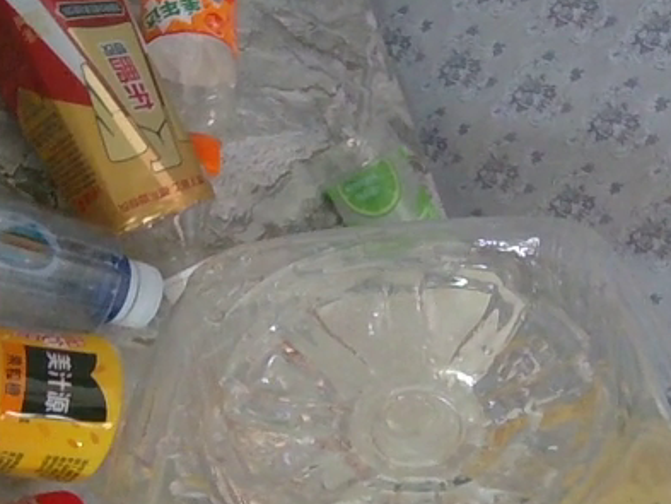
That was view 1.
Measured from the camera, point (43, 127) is 13 inches away.
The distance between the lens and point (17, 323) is 12 inches.
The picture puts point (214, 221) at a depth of 17 inches.
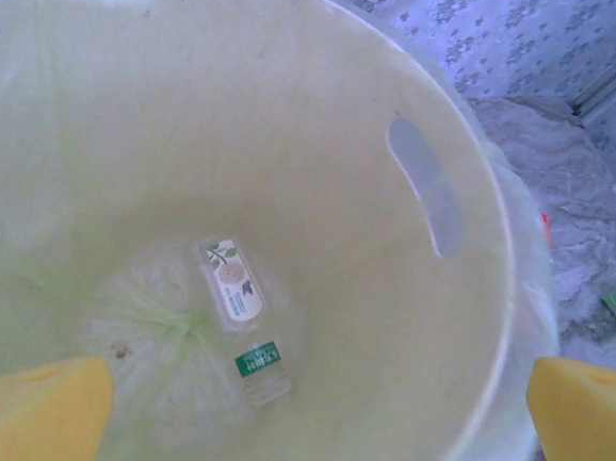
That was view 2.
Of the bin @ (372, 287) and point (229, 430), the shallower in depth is the bin @ (372, 287).
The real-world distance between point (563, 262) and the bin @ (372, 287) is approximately 17 inches.
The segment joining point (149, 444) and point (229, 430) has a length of 3 inches.
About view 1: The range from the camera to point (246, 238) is 18 inches.
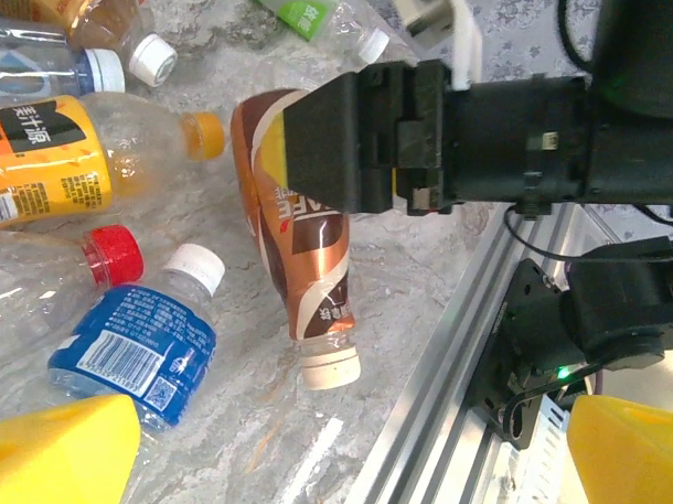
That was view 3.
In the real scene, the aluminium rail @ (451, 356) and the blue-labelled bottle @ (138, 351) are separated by 10 inches, point to point.
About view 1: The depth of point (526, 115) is 26 inches.
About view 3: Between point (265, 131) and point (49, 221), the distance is 5 inches.
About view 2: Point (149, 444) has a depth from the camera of 14 inches.
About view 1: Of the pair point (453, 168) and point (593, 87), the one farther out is point (453, 168).
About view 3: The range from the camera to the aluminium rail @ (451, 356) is 14 inches.
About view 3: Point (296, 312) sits 9 inches from the camera.
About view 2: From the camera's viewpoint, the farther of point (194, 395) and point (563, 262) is point (563, 262).
